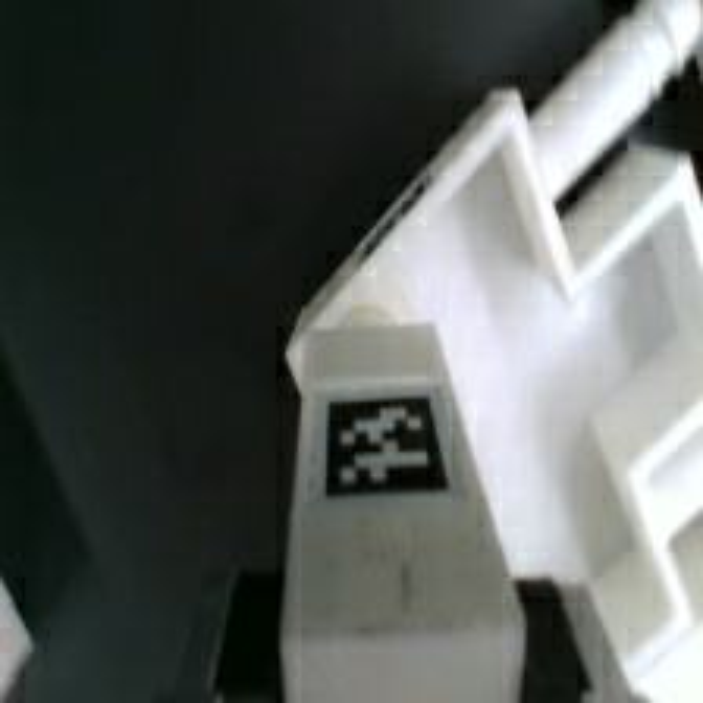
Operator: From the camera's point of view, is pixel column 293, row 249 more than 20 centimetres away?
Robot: No.
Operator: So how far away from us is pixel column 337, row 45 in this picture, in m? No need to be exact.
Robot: Roughly 0.15 metres.
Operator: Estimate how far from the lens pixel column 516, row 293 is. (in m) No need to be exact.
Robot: 0.15 metres, roughly.
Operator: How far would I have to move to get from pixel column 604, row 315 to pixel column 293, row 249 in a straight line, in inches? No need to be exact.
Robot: About 4 inches apart.
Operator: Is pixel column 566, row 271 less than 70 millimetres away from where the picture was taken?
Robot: No.
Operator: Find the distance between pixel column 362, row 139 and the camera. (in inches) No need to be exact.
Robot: Roughly 6 inches from the viewpoint.
